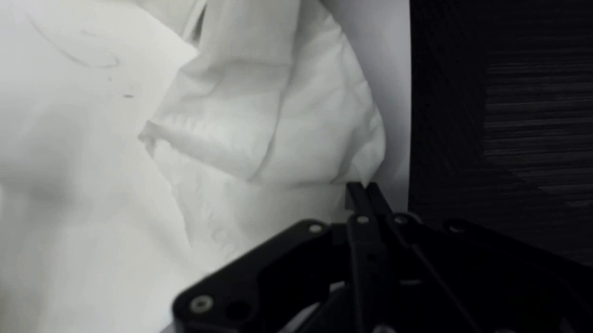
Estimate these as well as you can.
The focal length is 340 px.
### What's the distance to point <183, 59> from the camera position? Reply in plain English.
It's 167 millimetres away.

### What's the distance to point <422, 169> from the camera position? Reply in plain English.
It's 1009 millimetres away.

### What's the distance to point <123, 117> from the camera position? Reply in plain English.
It's 169 millimetres away.

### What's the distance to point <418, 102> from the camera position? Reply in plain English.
It's 974 millimetres away.

